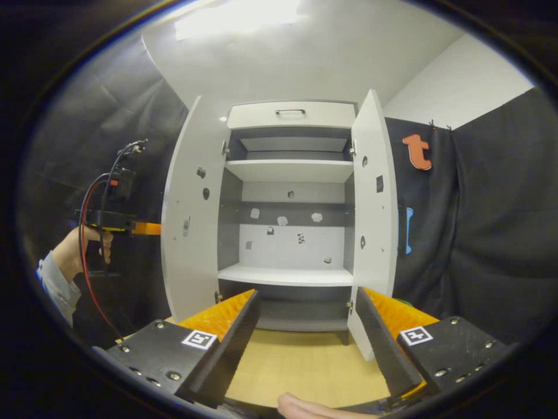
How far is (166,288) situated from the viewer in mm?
339

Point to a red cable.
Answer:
(86, 273)

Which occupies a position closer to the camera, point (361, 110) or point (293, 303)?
point (361, 110)

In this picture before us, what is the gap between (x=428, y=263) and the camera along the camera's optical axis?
795 millimetres

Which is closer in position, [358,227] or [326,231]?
[358,227]

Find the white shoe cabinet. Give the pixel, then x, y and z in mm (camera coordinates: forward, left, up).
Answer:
[288,170], at (731, -36, 176)

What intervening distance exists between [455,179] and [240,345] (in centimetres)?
141.6

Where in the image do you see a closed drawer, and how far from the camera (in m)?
[290, 114], 0.635 m

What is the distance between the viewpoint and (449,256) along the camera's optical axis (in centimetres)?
75.3

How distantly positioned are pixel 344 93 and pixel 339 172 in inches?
82.29

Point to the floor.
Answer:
(293, 361)

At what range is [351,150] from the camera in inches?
23.53

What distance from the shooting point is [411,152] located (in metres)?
0.918

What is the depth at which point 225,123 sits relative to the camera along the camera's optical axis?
0.622 m

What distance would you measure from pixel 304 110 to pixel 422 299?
1.337m

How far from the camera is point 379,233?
357mm

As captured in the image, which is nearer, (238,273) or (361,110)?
(361,110)

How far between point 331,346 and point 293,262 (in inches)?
18.51

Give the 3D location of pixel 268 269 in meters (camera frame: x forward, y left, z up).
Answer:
(0.766, 0.052, -0.290)

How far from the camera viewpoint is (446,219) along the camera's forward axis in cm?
79.4

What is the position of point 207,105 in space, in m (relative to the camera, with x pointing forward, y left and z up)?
(0.475, 0.243, 0.373)
